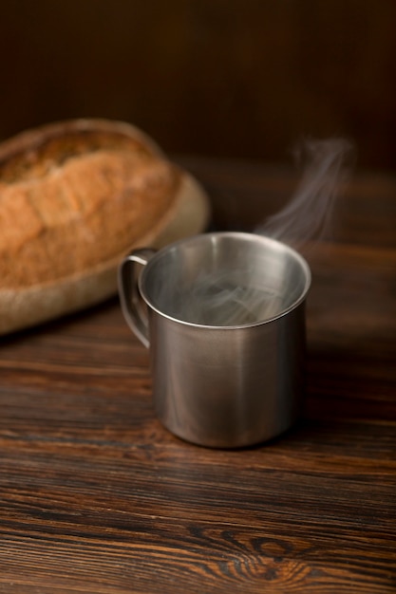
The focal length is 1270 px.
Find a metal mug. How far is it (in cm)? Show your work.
Position in the image: (221, 334)
Edge pixels: (197, 235), (248, 444)
Size in the image = sqrt((248 - 197)^2 + (444 - 235)^2) = 215 px
Actual size: about 10.1 cm
Distance = focal length * actual size / size in the image = 1270 * 10.1 / 215 = 59.7 cm
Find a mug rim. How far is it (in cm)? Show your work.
Position in the image: (236, 236)
Edge pixels: (138, 280), (311, 274)
Size in the image = sqrt((311 - 138)^2 + (280 - 274)^2) = 173 px
Actual size: about 8.4 cm
Distance = focal length * actual size / size in the image = 1270 * 8.4 / 173 = 61.7 cm
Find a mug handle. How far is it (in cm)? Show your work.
Position in the image: (134, 293)
Edge pixels: (132, 251), (144, 345)
Size in the image = sqrt((144 - 132)^2 + (345 - 251)^2) = 95 px
Actual size: about 4.7 cm
Distance = focal length * actual size / size in the image = 1270 * 4.7 / 95 = 62.8 cm
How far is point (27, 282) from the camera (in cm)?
68.6
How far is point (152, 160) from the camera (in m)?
0.767
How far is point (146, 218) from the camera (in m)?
0.730
